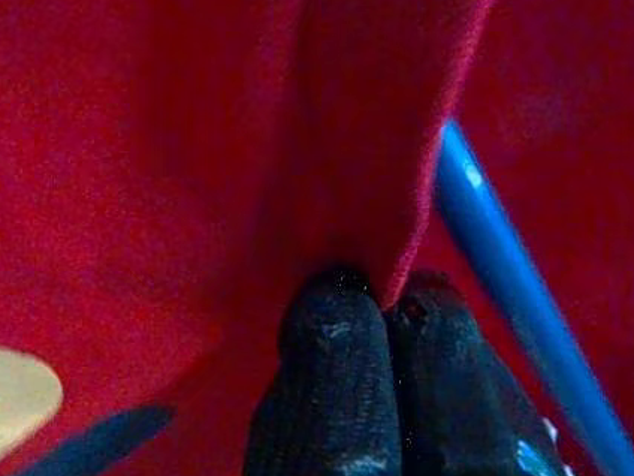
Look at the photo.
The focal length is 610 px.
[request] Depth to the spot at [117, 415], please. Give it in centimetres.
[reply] Roughly 11.8 centimetres
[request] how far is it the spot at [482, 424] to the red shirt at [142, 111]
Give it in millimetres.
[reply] Roughly 59 millimetres
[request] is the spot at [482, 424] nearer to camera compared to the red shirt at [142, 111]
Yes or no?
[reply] Yes
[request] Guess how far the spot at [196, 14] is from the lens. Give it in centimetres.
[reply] Roughly 7.7 centimetres
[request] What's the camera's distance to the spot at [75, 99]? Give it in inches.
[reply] Roughly 3.3 inches
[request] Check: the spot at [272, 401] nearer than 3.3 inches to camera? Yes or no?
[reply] Yes
